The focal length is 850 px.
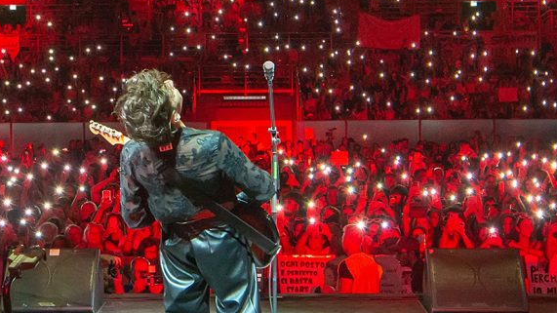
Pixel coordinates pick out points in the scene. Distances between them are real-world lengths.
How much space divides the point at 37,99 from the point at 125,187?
991 cm

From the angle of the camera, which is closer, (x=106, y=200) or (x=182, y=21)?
(x=106, y=200)

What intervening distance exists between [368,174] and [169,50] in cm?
440

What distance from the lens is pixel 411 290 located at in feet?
22.7

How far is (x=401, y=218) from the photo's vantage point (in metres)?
8.64

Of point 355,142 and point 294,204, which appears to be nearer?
point 294,204

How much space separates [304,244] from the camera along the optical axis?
7512mm

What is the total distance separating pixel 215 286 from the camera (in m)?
3.24

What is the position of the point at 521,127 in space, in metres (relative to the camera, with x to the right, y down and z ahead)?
(3.51, -0.43, 12.32)

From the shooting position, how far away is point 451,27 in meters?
13.7

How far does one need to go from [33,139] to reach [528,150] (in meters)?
7.12

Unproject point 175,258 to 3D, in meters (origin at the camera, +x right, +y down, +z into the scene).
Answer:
(-0.40, 0.39, 3.30)

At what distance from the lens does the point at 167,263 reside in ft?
10.9

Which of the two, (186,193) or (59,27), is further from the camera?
(59,27)

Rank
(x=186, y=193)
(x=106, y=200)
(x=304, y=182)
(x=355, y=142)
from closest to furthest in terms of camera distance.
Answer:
(x=186, y=193) → (x=106, y=200) → (x=304, y=182) → (x=355, y=142)

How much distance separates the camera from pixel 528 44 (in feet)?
44.2

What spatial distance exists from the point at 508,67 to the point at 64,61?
6.90 meters

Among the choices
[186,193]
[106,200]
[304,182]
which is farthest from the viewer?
[304,182]

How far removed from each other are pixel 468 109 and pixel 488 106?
322mm

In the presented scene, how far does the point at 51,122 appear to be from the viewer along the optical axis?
12.3 meters

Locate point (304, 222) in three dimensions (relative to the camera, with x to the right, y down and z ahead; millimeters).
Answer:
(239, 602, 7778)

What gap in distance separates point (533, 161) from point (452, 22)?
3495mm

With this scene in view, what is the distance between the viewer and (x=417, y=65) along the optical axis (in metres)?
13.2
